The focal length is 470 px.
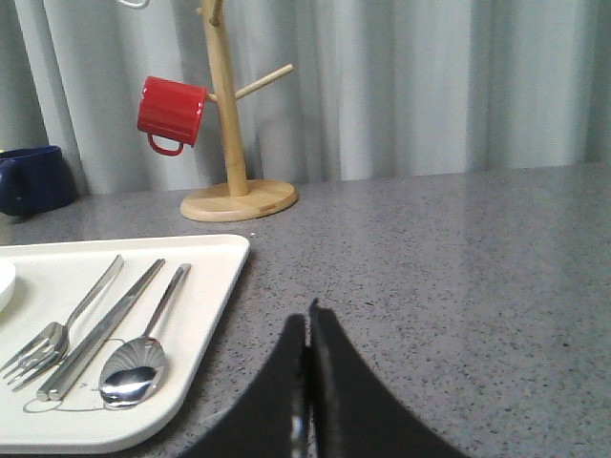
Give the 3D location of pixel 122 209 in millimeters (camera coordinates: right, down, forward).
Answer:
(-239, -11, 627)

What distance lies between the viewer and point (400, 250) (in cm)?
43.3

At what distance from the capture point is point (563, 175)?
24.16 inches

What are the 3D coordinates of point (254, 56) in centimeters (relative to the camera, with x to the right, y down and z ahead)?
(-6.4, -21.5, 63.1)

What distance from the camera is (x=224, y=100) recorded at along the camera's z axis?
560 millimetres

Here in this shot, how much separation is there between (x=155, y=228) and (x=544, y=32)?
21.18 inches

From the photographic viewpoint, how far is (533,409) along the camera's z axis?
9.37 inches

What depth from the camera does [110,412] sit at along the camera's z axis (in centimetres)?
26.1

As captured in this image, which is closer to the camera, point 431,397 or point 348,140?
point 431,397

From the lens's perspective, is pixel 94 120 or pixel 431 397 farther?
pixel 94 120

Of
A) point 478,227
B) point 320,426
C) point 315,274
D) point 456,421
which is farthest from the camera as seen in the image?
point 478,227

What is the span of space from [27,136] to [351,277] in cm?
60.3

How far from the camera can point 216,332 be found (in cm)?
33.0

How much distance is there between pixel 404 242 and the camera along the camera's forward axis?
449mm

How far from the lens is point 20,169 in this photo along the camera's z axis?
2.017ft

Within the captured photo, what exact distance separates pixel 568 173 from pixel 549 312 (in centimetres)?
36.9

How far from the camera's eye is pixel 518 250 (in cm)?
41.2

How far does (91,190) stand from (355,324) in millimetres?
546

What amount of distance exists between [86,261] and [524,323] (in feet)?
1.274

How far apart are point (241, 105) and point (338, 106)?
5.33 inches

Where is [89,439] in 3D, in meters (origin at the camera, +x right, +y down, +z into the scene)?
(-0.101, 0.105, 0.225)

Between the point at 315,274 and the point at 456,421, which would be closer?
the point at 456,421

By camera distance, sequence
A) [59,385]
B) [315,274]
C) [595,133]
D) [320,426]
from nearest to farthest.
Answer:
[320,426] → [59,385] → [315,274] → [595,133]
